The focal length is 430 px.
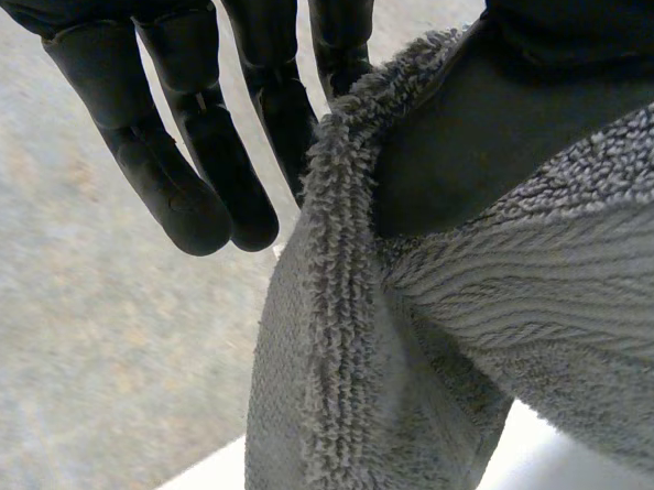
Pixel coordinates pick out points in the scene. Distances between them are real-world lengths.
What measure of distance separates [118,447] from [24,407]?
0.121 metres

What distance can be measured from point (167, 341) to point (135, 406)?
0.091m

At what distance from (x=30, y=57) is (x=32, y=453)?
48.2 cm

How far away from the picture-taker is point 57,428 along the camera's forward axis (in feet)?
1.714

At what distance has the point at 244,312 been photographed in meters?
0.606

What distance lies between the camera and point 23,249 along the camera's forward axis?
1.695ft

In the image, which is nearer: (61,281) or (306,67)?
(61,281)

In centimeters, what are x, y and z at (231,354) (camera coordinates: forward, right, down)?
(59.7, -13.3, 15.2)

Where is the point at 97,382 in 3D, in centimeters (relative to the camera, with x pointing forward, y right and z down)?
(53.9, -29.2, 17.5)

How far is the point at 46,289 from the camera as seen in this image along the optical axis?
0.524 metres

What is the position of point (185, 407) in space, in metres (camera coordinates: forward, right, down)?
(0.574, -0.191, 0.220)

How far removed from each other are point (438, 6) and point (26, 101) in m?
0.646

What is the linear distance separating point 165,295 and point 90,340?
0.345 ft

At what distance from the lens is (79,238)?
0.537 meters

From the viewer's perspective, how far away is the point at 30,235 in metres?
0.519

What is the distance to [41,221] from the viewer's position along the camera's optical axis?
523 millimetres

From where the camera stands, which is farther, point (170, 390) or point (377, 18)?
point (377, 18)

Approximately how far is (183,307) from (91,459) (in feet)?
0.718

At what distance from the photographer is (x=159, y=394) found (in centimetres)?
56.3

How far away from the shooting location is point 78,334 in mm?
534
